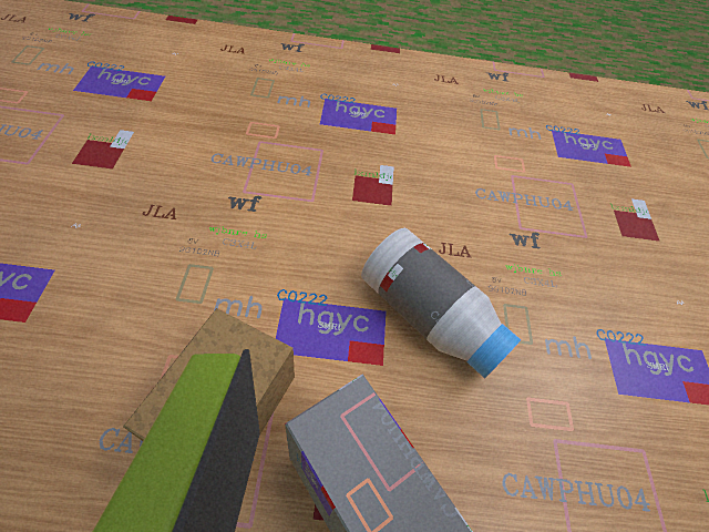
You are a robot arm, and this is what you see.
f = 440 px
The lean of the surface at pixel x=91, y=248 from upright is 90 degrees.
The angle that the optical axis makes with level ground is 56 degrees.
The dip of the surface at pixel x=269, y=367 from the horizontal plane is 1 degree.
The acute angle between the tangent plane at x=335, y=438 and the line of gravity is 90 degrees.
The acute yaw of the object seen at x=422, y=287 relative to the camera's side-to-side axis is 47 degrees.
